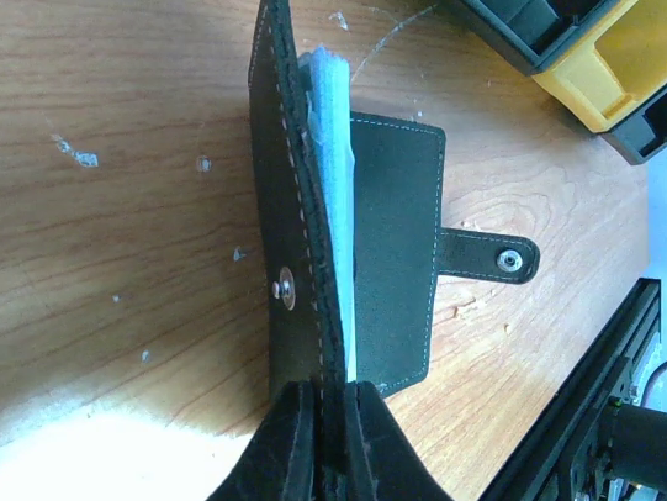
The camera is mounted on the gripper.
### If you measured straight from the surface at x=453, y=221 to the surface at x=107, y=151 with a ruler, what would you get? Roughly is fine. Answer in a sentence.
The distance separating the surface at x=453, y=221 and the surface at x=107, y=151 is roughly 168 millimetres.

### Tell me the distance between the camera and the surface at x=329, y=320. Roughly is fine. Answer in a sentence.
The surface at x=329, y=320 is at a depth of 80 millimetres.

### What's the depth of the surface at x=107, y=151 in this frame? Roughly is fine. Answer in a sentence.
The camera's distance to the surface at x=107, y=151 comes out to 111 millimetres.

### Compute the depth of the surface at x=414, y=325 in camera coordinates. Roughly is fine. Answer in a sentence.
From where the picture was taken, the surface at x=414, y=325 is about 192 millimetres away.

### Judging from the image, how far is the surface at x=206, y=393 from the surface at x=220, y=428? Roughly is fine. Answer in a sentence.
The segment joining the surface at x=206, y=393 and the surface at x=220, y=428 has a length of 12 millimetres.

### How far back is the surface at x=535, y=478 relative to the surface at x=206, y=393, as seen by the camera? Roughly is fine. Answer in a sentence.
Behind the surface at x=206, y=393, at a greater camera distance, sits the surface at x=535, y=478, by 197 millimetres.

